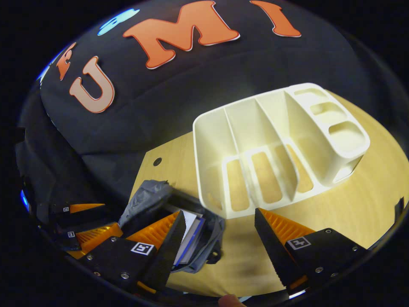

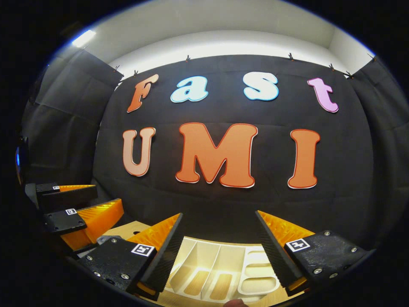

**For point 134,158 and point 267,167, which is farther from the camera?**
point 134,158

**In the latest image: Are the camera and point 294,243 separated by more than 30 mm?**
yes

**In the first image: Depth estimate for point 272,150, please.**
342 mm

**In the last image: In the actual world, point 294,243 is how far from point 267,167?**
495 mm

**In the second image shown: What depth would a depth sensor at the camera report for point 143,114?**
729 mm

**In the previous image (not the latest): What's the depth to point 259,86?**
458 mm

